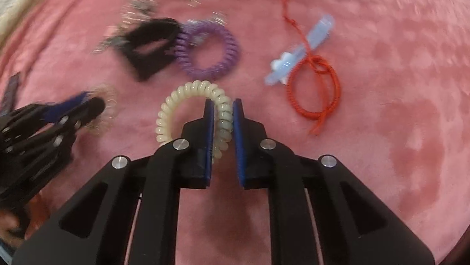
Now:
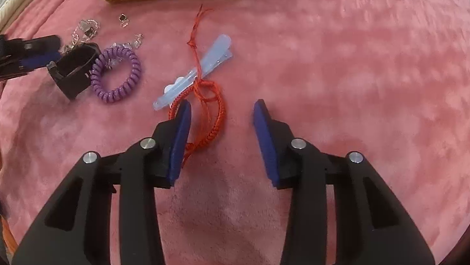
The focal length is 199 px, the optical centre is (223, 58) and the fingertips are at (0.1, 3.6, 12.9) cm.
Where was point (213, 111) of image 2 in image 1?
[328, 82]
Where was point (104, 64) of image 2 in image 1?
[188, 41]
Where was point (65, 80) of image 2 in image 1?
[142, 58]
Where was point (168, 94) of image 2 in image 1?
[279, 69]
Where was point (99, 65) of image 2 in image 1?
[186, 41]
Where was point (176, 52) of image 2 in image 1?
[270, 30]
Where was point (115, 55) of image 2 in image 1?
[199, 32]
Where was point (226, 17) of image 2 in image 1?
[311, 0]
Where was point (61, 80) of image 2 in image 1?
[137, 57]
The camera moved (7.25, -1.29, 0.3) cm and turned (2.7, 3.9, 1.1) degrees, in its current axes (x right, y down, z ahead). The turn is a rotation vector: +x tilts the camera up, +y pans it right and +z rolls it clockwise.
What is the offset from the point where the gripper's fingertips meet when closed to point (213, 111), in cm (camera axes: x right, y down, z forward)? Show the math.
Match in image 1: (328, 82)
Lens distortion: too large to triangulate
Depth ≈ 12.7 cm
Right of the camera = (x - centre x) * depth / focal length = (213 - 223) * 12.7 / 199 = -0.6 cm
Down from the camera = (y - centre y) * depth / focal length = (111 - 58) * 12.7 / 199 = 3.4 cm
Offset = (right, down, depth) - fingertips = (-0.6, 3.4, 12.7) - (0.1, 3.6, 12.9) = (-0.7, -0.2, -0.2) cm
Would the fingertips close on that exact spot? yes
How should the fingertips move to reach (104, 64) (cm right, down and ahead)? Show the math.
Match in image 1: (188, 41)
Lens distortion: too large to triangulate
Depth ≈ 16.8 cm
Right of the camera ≈ -11.6 cm
Down from the camera ≈ 0.6 cm
Offset = (right, down, depth) - fingertips = (-11.6, 0.6, 16.8) - (0.1, 3.6, 12.9) = (-11.7, -3.0, 3.9) cm
Would the fingertips close on that exact spot? no
